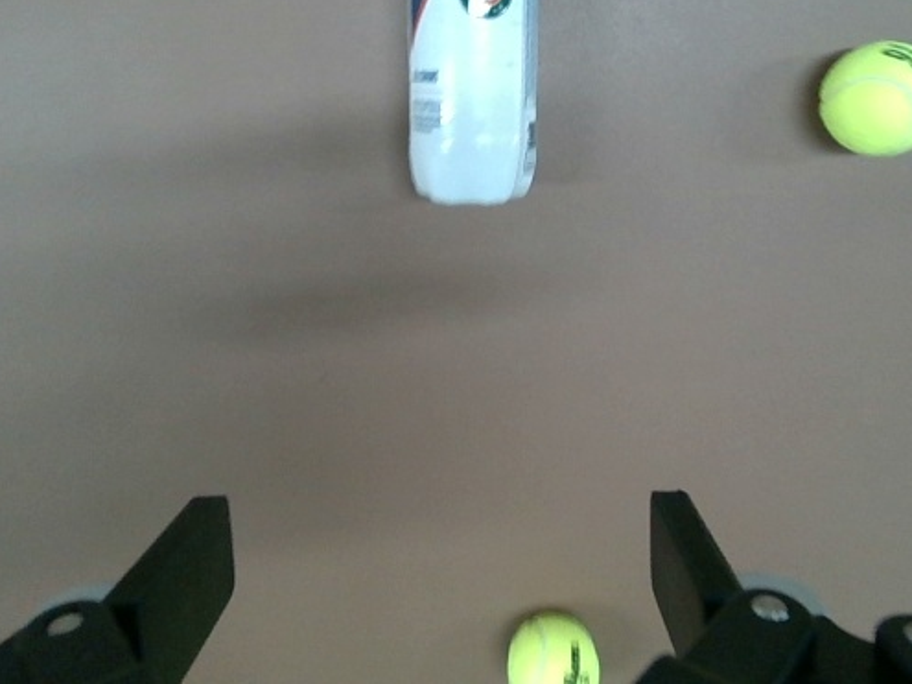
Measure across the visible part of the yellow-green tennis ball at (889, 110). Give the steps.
Real size ≈ 6.7 cm
Edges: (858, 48), (909, 150)
Size in pixels = sqrt((909 - 858)^2 + (150 - 48)^2) = 114 px
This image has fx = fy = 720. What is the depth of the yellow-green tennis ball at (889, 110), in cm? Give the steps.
Depth = focal length * real size / size in pixels = 720 * 6.7 / 114 = 42.3 cm
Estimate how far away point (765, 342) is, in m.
0.497
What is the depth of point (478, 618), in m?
0.556
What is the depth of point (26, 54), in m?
0.444
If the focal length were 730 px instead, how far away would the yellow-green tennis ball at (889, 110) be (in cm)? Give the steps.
Depth = focal length * real size / size in pixels = 730 * 6.7 / 114 = 42.9 cm
